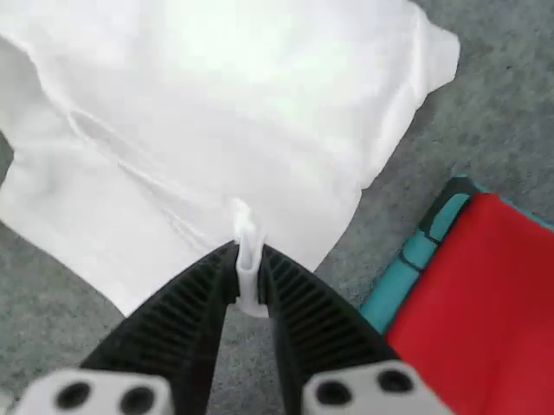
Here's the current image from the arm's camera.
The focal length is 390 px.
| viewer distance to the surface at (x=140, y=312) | 95 mm. |
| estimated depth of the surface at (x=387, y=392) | 74 mm. |
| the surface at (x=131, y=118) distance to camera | 201 mm. |
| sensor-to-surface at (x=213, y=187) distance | 205 mm. |
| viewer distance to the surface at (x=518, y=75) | 222 mm. |
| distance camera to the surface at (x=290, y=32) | 198 mm. |
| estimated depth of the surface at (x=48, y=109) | 197 mm. |
